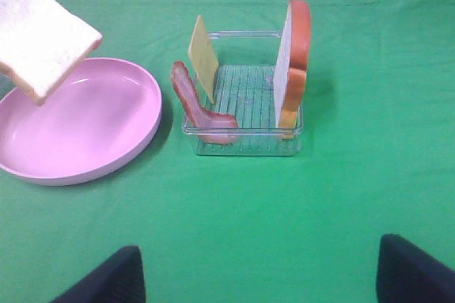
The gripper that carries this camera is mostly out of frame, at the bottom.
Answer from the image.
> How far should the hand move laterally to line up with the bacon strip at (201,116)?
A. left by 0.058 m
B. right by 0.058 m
A
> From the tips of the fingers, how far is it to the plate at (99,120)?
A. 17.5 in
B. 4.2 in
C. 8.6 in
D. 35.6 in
A
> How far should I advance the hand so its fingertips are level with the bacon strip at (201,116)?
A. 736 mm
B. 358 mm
B
